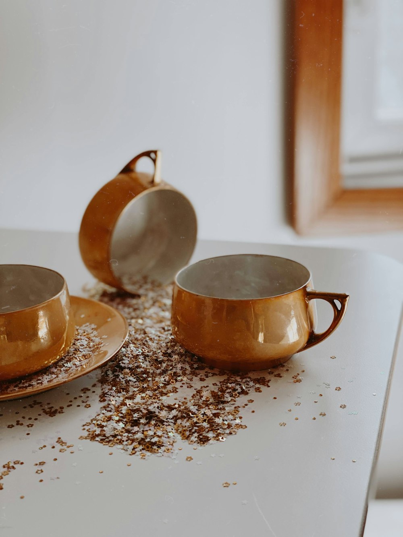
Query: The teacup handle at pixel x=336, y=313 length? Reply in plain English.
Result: Best guess, 38 millimeters.
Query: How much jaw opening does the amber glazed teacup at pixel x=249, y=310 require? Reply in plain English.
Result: 75 millimeters
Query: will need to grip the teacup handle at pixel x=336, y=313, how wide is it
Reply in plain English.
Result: About 26 millimeters.
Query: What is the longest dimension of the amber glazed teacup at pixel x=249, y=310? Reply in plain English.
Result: It measures roughly 111 millimeters.
